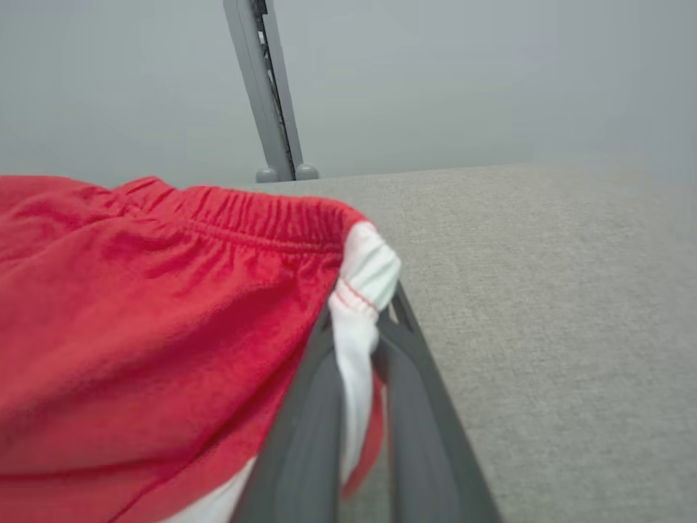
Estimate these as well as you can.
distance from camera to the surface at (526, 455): 13 cm
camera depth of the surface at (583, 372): 15 cm
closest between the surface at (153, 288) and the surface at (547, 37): the surface at (153, 288)
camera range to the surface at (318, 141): 58 cm
